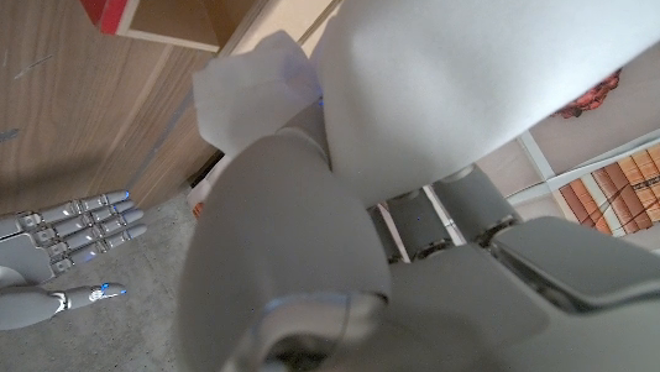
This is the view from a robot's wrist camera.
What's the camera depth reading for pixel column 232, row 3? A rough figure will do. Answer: 21 cm
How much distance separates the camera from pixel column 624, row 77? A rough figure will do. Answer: 39 cm
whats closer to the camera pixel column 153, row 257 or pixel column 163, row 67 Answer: Pixel column 163, row 67
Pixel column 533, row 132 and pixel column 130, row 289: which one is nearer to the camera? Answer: Pixel column 533, row 132
